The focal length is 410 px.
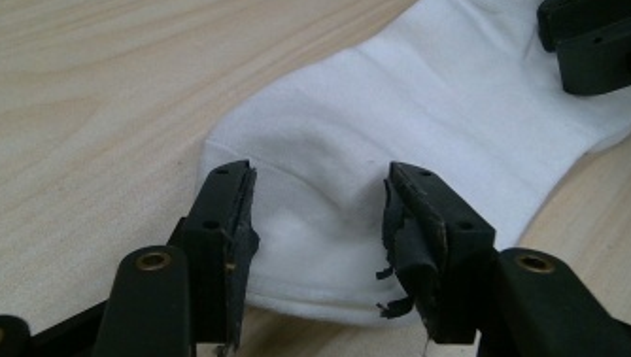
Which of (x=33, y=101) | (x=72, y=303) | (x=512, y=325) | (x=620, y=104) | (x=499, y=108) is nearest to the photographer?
(x=512, y=325)

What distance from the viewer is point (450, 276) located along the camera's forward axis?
0.241ft

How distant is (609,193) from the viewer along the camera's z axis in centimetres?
15.7

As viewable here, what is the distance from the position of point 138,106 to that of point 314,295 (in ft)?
0.265

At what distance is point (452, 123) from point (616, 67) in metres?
0.067

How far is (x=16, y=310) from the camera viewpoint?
0.297 ft

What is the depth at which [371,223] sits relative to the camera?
0.102 meters

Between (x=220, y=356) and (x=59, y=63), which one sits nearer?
(x=220, y=356)

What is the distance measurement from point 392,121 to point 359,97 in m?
0.012

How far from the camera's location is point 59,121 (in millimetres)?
115

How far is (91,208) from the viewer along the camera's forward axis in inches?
4.19

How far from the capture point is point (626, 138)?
6.87 inches

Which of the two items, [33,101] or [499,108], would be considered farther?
[499,108]

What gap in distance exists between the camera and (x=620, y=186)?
0.525 ft

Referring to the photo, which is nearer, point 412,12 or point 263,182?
point 263,182

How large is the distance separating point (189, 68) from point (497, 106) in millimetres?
109

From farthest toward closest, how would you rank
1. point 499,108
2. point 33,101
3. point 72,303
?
point 499,108
point 33,101
point 72,303

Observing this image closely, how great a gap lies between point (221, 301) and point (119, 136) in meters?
0.073

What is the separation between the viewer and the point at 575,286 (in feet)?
0.214

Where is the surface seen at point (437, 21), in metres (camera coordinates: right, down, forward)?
(0.048, -0.062, 0.165)

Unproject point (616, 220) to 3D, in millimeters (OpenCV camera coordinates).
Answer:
(105, 15, 151)

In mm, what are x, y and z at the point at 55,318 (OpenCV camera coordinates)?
(-62, 33, 92)

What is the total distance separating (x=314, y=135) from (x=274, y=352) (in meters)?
0.055
